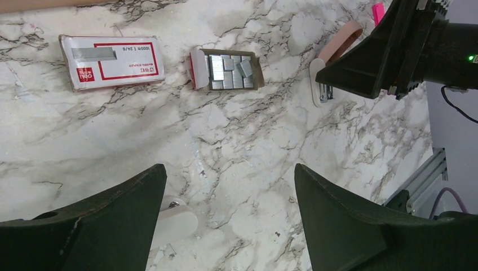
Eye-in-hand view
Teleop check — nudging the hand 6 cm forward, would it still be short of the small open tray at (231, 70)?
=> Yes
